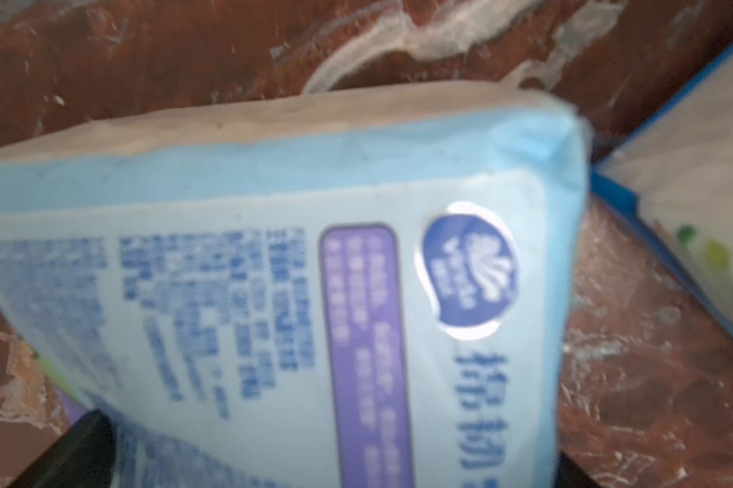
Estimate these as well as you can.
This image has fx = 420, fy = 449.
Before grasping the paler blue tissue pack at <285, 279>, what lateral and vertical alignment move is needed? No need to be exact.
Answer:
Left 0.00 m / up 0.05 m.
